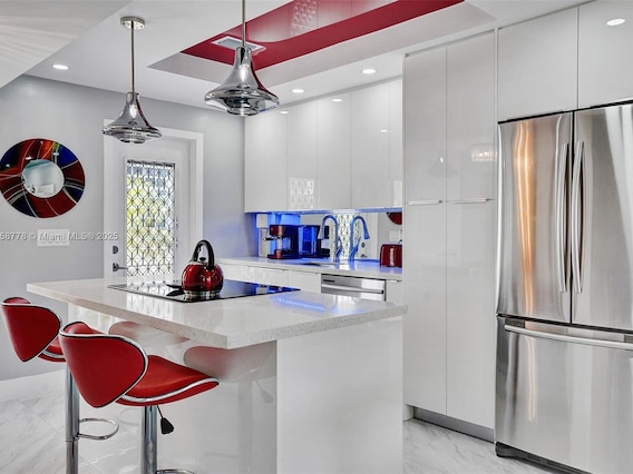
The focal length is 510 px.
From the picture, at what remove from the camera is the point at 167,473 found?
2118 millimetres

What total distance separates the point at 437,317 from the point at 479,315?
296 millimetres

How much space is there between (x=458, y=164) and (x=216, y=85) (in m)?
2.12

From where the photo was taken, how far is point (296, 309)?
2.05 meters

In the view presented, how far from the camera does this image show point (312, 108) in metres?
4.44

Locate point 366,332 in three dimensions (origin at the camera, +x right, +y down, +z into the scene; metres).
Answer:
(0.21, 0.40, 2.14)

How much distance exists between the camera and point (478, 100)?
293 centimetres

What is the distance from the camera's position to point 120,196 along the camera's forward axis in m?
4.40

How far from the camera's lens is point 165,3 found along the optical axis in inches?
102

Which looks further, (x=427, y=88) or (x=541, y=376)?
(x=427, y=88)

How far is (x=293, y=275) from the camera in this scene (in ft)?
13.4

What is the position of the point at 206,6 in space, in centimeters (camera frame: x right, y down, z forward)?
(-56, -119, 261)

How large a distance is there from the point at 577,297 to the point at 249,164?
348 centimetres

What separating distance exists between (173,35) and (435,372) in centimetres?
261

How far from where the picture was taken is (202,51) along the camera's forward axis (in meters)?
3.97

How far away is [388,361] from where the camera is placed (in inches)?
87.7

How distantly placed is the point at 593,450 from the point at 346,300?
4.75 ft

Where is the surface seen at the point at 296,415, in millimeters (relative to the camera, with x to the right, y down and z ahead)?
(-71, 656, 1856)

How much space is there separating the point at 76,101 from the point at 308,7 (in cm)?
201

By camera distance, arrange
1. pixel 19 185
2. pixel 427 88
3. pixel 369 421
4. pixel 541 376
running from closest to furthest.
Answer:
pixel 369 421 < pixel 541 376 < pixel 427 88 < pixel 19 185

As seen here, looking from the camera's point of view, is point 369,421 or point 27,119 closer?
point 369,421

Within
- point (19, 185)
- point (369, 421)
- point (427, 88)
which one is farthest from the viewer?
point (19, 185)

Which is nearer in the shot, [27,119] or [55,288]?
[55,288]
